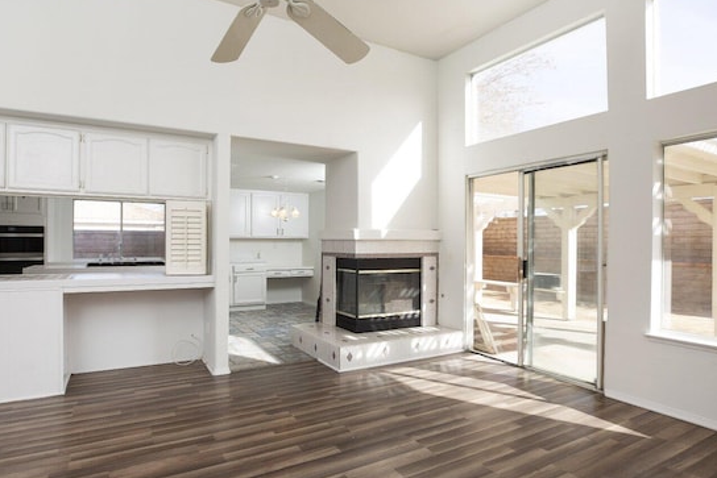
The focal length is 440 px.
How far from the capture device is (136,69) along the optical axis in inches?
149

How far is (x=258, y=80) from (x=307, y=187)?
4.30m

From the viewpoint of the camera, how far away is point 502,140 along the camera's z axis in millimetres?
4701

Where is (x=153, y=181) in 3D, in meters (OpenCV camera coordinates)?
(-1.94, -0.55, 4.06)

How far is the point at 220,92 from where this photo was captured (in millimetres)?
4145

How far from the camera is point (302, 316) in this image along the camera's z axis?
7268 mm

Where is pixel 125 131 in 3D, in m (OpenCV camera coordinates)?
(-2.15, -1.00, 3.93)

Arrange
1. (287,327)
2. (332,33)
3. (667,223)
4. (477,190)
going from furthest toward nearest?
(287,327) → (477,190) → (667,223) → (332,33)

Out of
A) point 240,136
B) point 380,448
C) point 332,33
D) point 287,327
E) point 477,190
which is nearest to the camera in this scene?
point 332,33

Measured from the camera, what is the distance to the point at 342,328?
17.1 feet

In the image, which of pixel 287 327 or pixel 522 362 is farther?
pixel 287 327

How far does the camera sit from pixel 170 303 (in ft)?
14.7

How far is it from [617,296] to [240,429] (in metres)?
3.16

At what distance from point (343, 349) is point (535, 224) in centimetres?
232

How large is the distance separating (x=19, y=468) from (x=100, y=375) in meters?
1.67

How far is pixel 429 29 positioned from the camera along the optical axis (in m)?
4.74

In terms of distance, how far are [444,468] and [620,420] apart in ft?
5.18

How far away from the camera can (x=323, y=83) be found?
4.72 meters

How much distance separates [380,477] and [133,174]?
10.8 ft

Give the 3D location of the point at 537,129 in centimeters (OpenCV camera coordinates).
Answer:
(177, -109, 435)

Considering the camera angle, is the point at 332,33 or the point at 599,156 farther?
the point at 599,156

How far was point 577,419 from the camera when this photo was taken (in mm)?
3296

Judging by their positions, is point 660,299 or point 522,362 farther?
point 522,362
